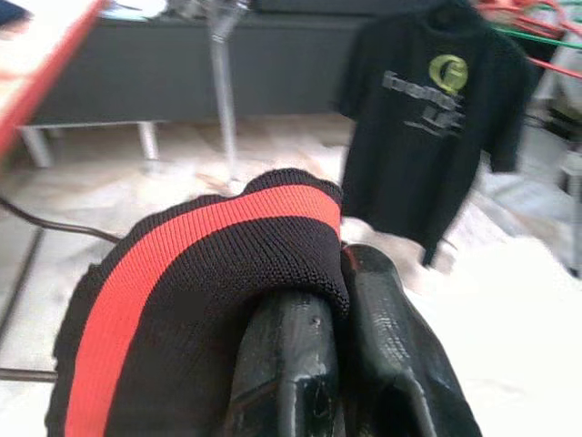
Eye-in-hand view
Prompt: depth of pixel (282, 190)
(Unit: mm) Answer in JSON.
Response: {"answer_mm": 80}

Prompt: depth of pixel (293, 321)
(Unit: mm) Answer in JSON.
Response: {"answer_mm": 62}

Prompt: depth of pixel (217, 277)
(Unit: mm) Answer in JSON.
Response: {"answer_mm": 71}

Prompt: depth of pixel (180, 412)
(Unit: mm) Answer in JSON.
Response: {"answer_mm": 78}

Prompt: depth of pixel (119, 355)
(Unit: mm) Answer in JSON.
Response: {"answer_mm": 83}

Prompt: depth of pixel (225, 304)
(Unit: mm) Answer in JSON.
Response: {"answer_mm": 71}

